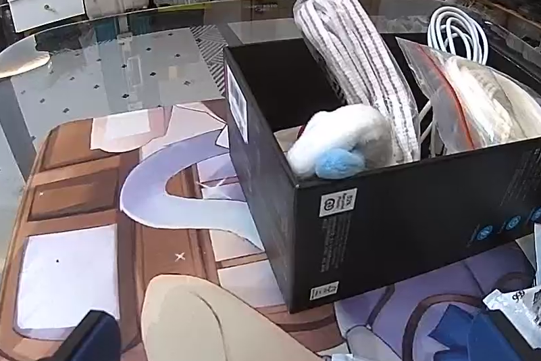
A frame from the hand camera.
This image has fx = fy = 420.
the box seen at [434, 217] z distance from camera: 16 centimetres
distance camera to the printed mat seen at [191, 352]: 16 centimetres
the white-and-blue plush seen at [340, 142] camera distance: 14 centimetres
